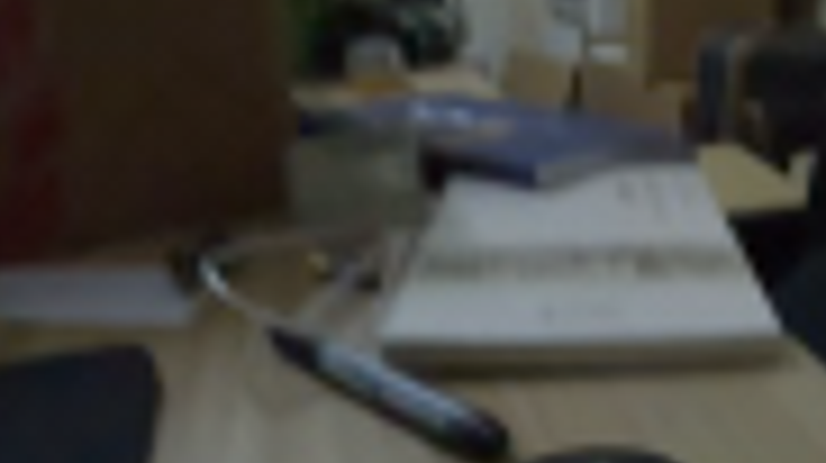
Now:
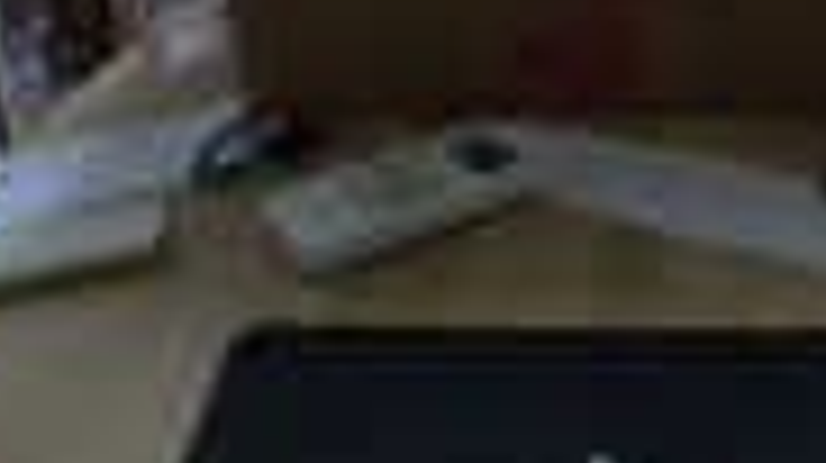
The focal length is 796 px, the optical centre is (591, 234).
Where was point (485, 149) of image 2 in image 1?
out of view
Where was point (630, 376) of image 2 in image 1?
out of view
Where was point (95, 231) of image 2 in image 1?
out of view
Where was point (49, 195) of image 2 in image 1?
out of view
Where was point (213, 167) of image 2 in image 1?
out of view
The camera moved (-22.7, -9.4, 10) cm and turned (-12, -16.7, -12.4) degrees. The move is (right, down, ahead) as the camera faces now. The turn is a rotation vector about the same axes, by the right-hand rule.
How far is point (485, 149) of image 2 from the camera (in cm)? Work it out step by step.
Same point in image 1: out of view, so can't triangulate
Depth by eye ~ 37.9 cm
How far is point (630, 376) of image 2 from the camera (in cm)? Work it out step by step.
Same point in image 1: out of view, so can't triangulate
Depth by eye ~ 26.4 cm
